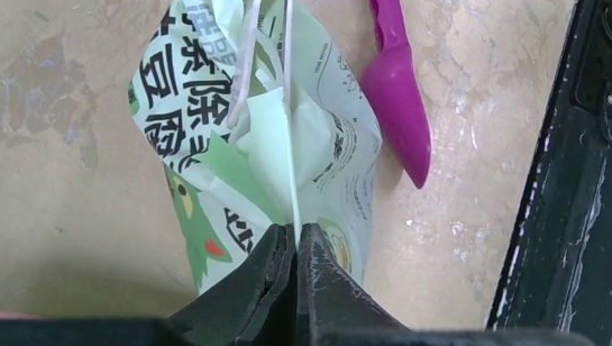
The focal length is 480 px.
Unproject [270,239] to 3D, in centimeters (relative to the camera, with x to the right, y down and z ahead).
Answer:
(-0.9, 1.7, 12.4)

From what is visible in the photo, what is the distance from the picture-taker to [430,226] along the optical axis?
0.43 metres

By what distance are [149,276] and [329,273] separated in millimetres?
327

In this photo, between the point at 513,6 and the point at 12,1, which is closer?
the point at 12,1

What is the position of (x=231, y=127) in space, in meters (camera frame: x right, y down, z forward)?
(-0.028, -0.017, 0.185)

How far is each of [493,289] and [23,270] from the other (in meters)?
0.39

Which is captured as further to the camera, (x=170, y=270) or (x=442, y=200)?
(x=442, y=200)

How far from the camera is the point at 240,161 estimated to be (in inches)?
6.98

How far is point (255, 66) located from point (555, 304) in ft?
1.25

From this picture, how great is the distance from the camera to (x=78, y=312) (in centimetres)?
38.6

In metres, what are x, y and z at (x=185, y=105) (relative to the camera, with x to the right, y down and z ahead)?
(-0.053, -0.030, 0.215)

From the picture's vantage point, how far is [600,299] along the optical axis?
436mm

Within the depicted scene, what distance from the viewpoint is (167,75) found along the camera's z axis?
222mm

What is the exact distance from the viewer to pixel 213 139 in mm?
194

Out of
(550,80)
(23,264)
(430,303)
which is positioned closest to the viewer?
(23,264)

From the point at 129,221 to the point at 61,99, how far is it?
4.53 inches

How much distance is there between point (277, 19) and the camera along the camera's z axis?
0.645 ft

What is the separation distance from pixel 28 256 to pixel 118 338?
1.342ft

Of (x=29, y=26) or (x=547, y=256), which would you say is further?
(x=547, y=256)

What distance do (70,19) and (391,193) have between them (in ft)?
1.02

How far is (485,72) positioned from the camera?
1.477 feet

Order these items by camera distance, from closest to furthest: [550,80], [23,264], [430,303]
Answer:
1. [23,264]
2. [430,303]
3. [550,80]

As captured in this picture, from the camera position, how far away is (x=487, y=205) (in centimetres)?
43.9
